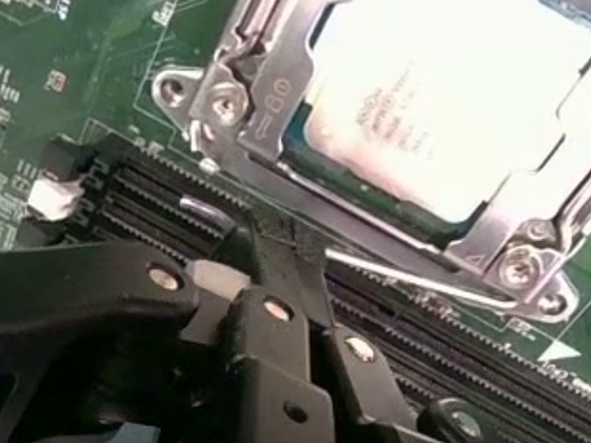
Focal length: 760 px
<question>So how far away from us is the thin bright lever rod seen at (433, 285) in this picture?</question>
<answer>17.0 cm</answer>
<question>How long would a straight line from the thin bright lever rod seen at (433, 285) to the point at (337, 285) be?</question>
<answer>2.1 cm</answer>
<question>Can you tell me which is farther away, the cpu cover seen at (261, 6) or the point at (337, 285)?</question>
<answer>the point at (337, 285)</answer>
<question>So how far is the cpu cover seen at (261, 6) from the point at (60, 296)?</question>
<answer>7.9 cm</answer>
